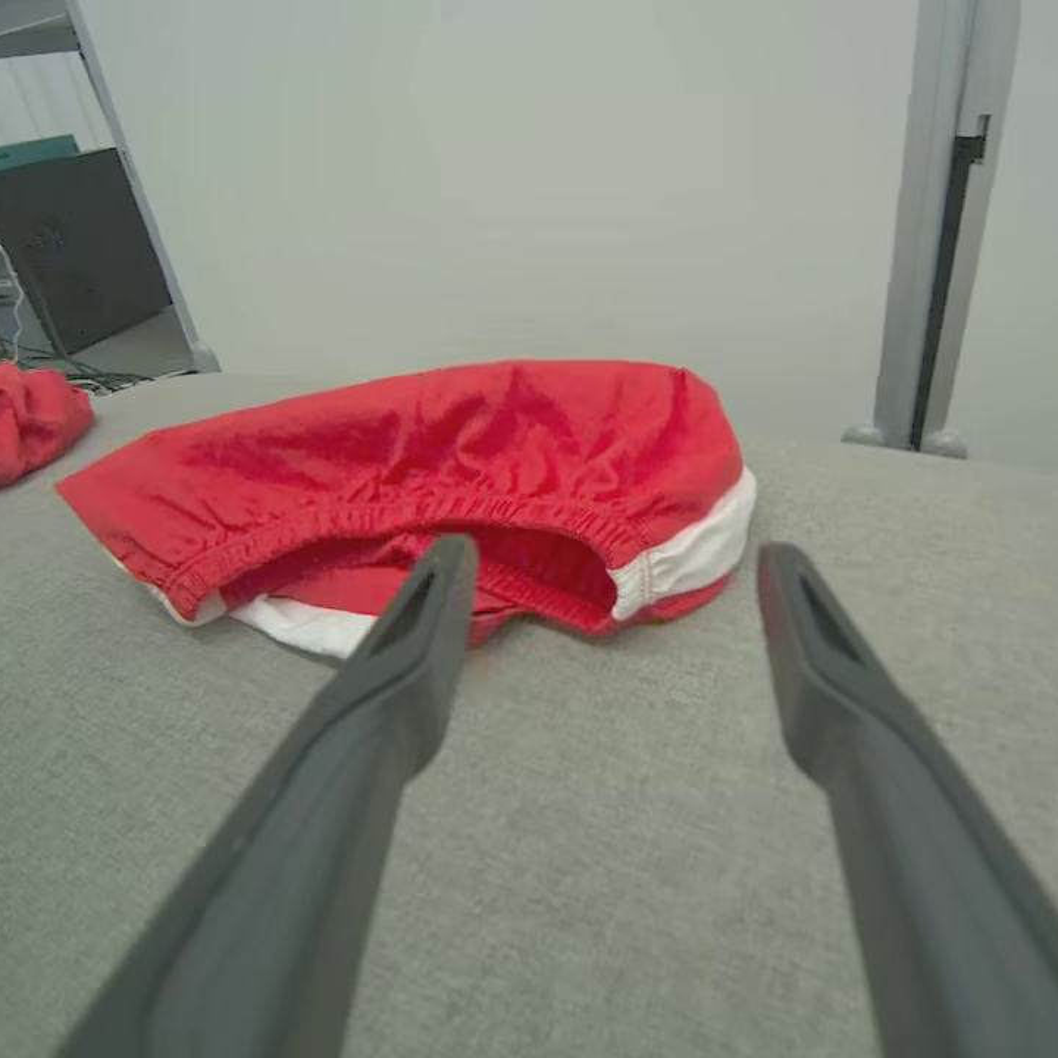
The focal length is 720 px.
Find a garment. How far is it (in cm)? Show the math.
Position in the image: (266, 509)
Endpoints: (97, 537), (754, 480)
Span in pixels = √((754 - 97)² + (537 - 480)²) = 659 px
Actual span ≈ 25.7 cm
Distance = focal length × actual span / span in pixels = 720 × 25.7 / 659 = 28.1 cm
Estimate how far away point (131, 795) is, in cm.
22.2
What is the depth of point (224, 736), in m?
0.24
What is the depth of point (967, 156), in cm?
54.8
